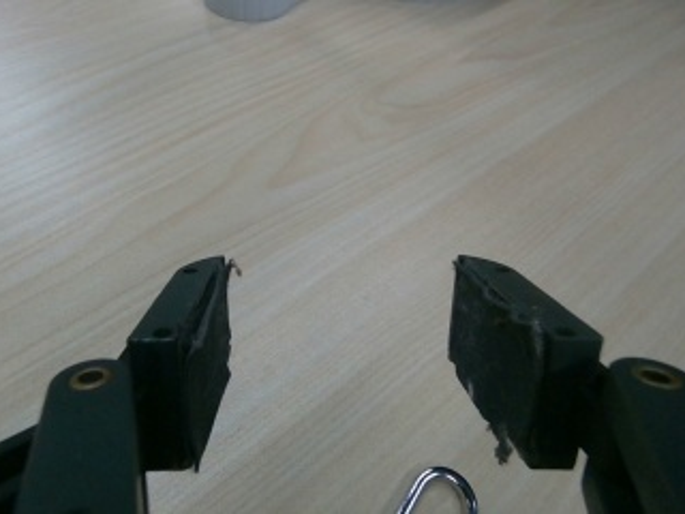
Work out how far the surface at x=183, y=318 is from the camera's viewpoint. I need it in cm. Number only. 7.5
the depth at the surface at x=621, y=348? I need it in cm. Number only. 19.3
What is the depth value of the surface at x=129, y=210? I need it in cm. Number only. 19.6
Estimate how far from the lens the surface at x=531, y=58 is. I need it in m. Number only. 0.308
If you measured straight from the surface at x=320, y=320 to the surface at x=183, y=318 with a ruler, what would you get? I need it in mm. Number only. 108
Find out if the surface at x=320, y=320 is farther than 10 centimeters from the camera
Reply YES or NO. YES.
